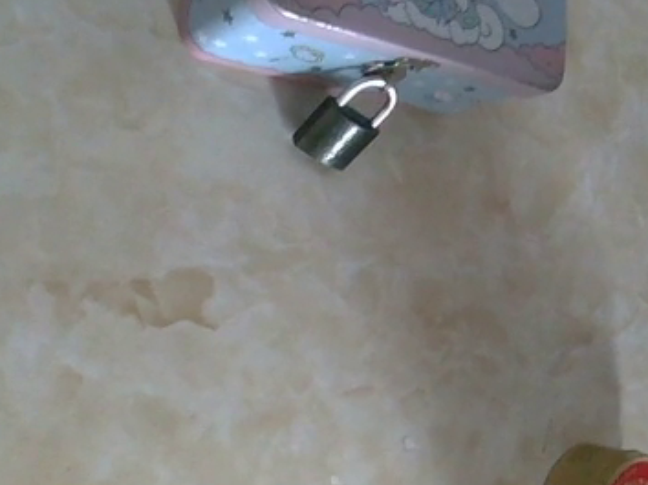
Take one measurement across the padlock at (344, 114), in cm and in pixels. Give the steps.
Real size ≈ 3.0 cm
Endpoints: (326, 98), (372, 140)
Apparent size = √((372 - 326)² + (140 - 98)²) = 62 px
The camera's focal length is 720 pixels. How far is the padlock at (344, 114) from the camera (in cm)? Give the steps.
Depth = focal length · real size / apparent size = 720 · 3.0 / 62 = 34.8 cm
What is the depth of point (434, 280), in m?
0.402
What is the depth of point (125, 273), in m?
0.307
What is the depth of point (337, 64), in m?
0.327
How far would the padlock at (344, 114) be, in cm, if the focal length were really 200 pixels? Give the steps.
Depth = focal length · real size / apparent size = 200 · 3.0 / 62 = 9.7 cm
